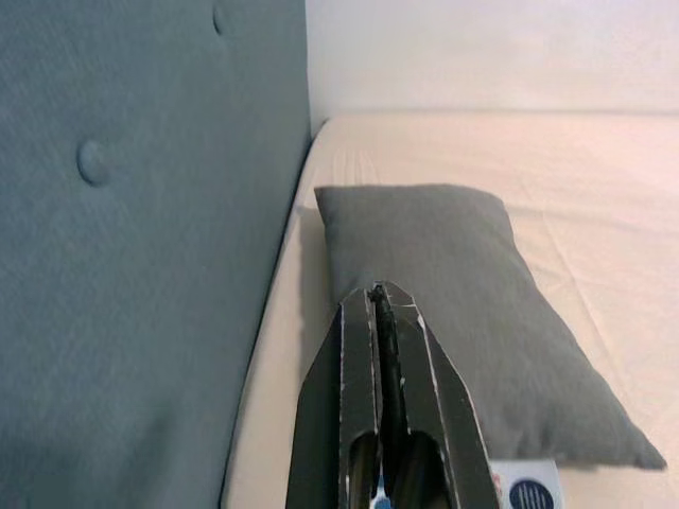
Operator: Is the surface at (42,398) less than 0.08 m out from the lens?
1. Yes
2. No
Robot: 2
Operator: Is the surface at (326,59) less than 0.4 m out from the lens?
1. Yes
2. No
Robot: 2
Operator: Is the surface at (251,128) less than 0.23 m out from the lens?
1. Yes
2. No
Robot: 2
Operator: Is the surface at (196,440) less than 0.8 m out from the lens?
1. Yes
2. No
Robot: 1
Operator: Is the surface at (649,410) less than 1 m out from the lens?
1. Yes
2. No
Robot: 1
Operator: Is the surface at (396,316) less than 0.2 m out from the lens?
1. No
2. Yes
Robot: 2
